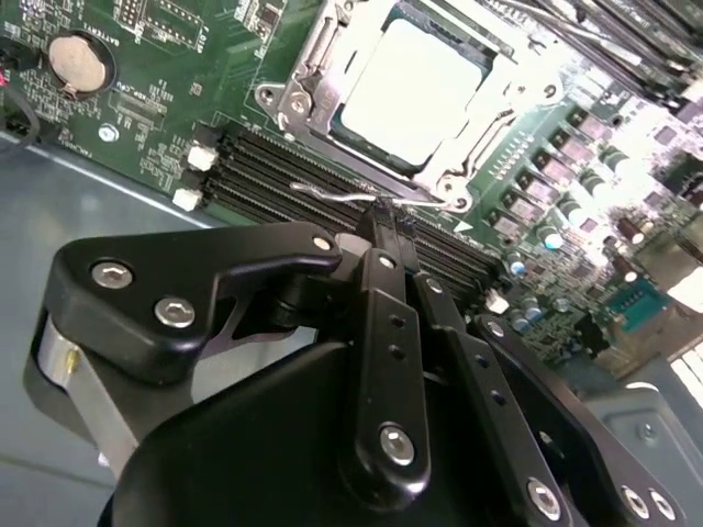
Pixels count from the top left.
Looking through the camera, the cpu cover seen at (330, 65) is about 157 mm away.
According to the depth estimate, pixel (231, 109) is 174 mm from the camera.
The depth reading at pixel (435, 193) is 186 mm.
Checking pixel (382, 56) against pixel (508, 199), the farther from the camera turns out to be pixel (508, 199).
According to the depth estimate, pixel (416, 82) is 158 mm from the camera.
